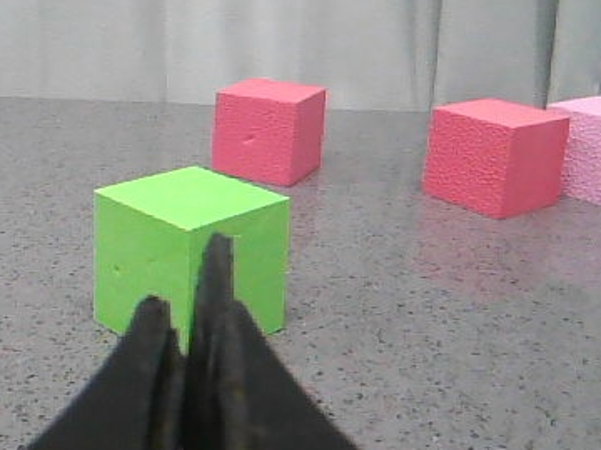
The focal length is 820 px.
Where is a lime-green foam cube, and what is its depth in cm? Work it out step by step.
Position in the image: (156, 220)
Opposite edges: (95, 258), (286, 258)
Size in pixels = 286 − 95 = 191 px
Physical size ≈ 8.1 cm
Depth = focal length × physical size / size in pixels = 820 × 8.1 / 191 = 34.8 cm
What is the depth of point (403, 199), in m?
0.541
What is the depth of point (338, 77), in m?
0.791
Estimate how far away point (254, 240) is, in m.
0.334
